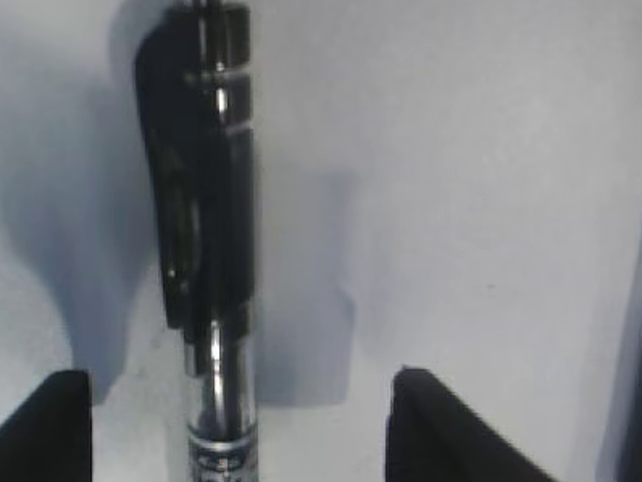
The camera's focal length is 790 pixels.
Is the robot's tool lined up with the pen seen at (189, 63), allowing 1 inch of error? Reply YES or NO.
NO
